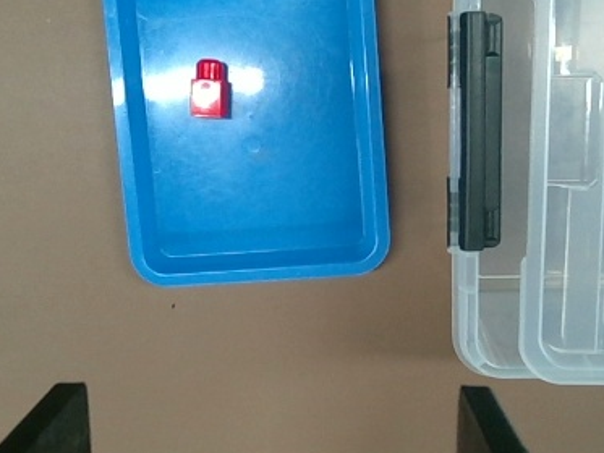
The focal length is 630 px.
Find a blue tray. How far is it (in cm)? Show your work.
Location: (269, 191)
Edge pixels: (116, 122), (379, 102)
Span in the image = sqrt((379 - 116)^2 + (122 - 102)^2) = 264 px
Real span: about 26.1 cm
Distance from the camera = focal length * real span / span in the image = 630 * 26.1 / 264 = 62.3 cm
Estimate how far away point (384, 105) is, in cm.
63.4
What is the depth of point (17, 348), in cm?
67.8
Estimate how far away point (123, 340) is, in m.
0.672
